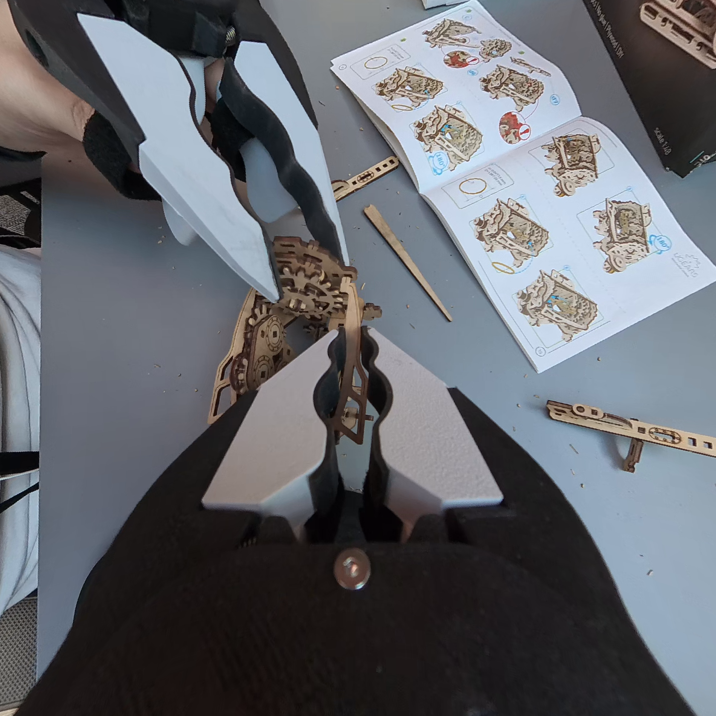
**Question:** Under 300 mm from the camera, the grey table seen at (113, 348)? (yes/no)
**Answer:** yes

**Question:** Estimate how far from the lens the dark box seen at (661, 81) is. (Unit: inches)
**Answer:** around 8.3 in

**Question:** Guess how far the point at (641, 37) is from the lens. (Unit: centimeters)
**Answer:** around 21.9 cm

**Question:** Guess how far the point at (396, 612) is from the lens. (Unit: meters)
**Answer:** around 0.045 m

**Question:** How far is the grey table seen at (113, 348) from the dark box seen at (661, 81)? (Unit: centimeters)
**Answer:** around 42.4 cm

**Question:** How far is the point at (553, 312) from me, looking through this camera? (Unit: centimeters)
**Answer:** around 20.0 cm

